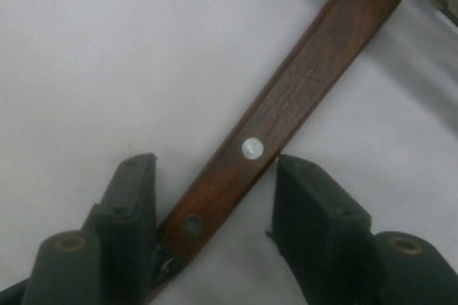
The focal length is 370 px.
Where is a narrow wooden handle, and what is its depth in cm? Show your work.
Location: (361, 4)
Opposite edges: (259, 97), (298, 128)
Apparent size = sqrt((298 - 259)^2 + (128 - 97)^2) = 50 px
Physical size ≈ 1.4 cm
Depth = focal length * physical size / apparent size = 370 * 1.4 / 50 = 10.4 cm
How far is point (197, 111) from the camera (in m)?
0.110
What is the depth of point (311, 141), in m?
0.109
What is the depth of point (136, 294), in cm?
7.2
